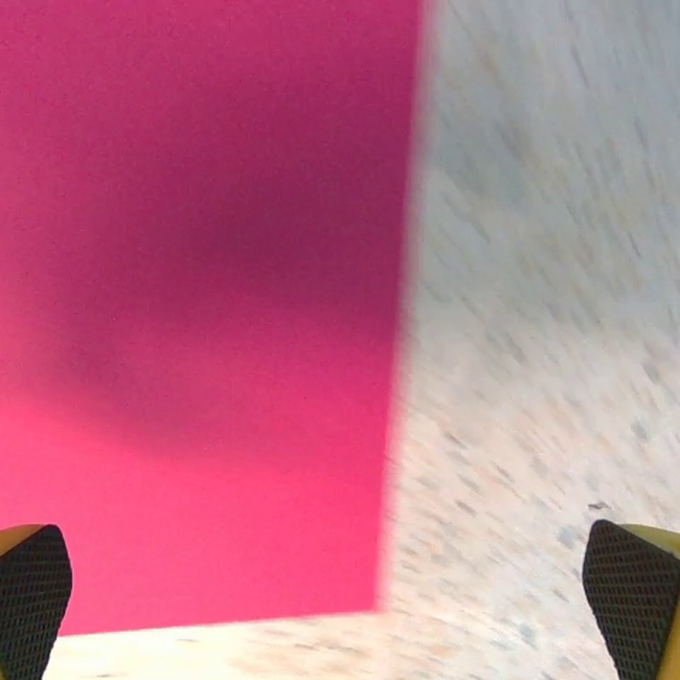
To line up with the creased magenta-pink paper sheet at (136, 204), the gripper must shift left.
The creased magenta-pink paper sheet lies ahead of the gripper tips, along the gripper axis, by 5.3 centimeters.
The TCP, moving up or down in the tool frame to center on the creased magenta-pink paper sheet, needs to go 4.7 centimeters up.
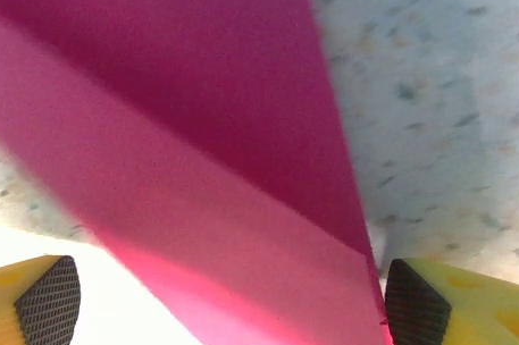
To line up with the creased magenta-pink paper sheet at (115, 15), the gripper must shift left.
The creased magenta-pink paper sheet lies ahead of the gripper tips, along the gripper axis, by 1.3 centimeters.
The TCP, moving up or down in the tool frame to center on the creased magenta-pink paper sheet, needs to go 5.2 centimeters up.
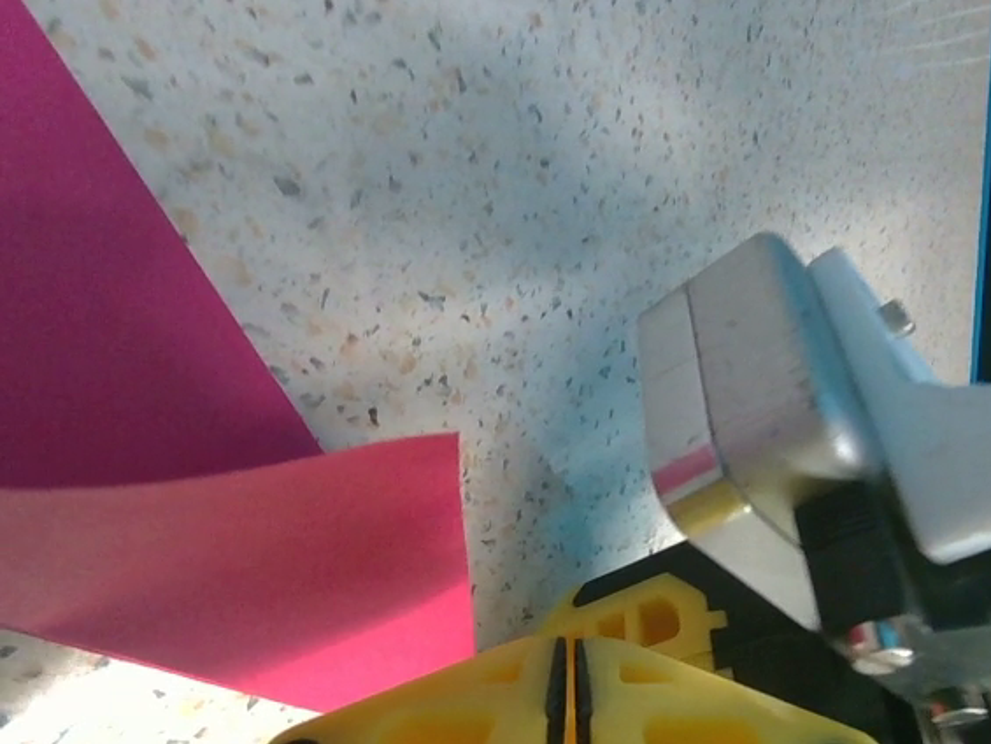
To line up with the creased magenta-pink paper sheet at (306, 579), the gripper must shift left.
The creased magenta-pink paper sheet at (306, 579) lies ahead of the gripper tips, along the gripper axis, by 1.9 centimeters.
